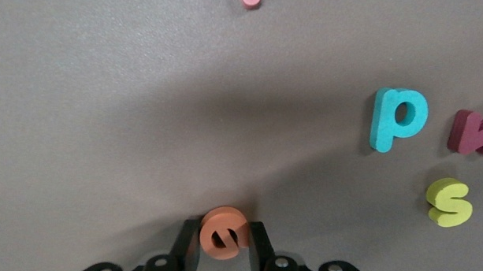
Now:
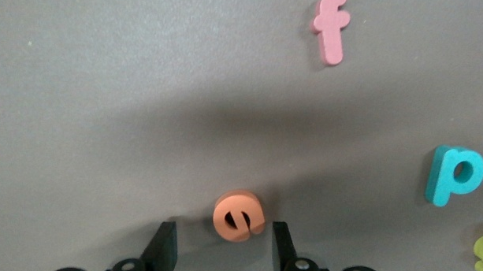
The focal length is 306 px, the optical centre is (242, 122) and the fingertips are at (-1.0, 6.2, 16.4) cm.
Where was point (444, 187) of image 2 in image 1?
[386, 131]
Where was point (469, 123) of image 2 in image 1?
[409, 61]
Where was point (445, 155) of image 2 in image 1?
[384, 96]
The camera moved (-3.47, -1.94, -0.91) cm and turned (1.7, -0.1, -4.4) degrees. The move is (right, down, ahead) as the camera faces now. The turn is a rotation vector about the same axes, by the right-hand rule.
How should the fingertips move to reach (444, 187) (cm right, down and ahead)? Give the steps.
Match in image 1: (386, 131)
Lens distortion: small
Corrected for the turn = (386, 131) rotated by (-1.7, 0.1, 4.4) degrees = (385, 151)
Disparity in x = 385 - 444 = -59 px
Pixels from centre = 385 - 242 = 143 px
Depth = (focal length * move right - pixels from centre * move ahead) / disparity = (306 * (-3.47) - 143 * (-0.91)) / (-59) = (-1061.82 - (-130.13)) / (-59) = -931.69 / (-59) = 15.8 cm
Right of the camera = (x - centre x) * depth / focal length = (444 - 242) * 15.8 / 306 = 10.4 cm
Down from the camera = (y - centre y) * depth / focal length = (187 - 122) * 15.8 / 306 = 3.4 cm
Offset = (right, down, depth) - fingertips = (10.4, 3.4, 15.8) - (-1.0, 6.2, 16.4) = (11.4, -2.8, -0.6) cm
Is that point where the fingertips would close? no
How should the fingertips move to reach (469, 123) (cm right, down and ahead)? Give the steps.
Match in image 1: (409, 61)
Lens distortion: small
Corrected for the turn = (409, 61) rotated by (-1.7, 0.1, 4.4) degrees = (413, 83)
Disparity in x = 413 - 469 = -56 px
Pixels from centre = 413 - 242 = 171 px
Depth = (focal length * move right - pixels from centre * move ahead) / disparity = (306 * (-3.47) - 171 * (-0.91)) / (-56) = (-1061.82 - (-155.61)) / (-56) = -906.21 / (-56) = 16.2 cm
Right of the camera ~ 12.2 cm
Down from the camera ~ 0.0 cm
Offset = (right, down, depth) - fingertips = (12.2, 0.0, 16.2) - (-1.0, 6.2, 16.4) = (13.2, -6.2, -0.2) cm
Is that point where the fingertips would close? no
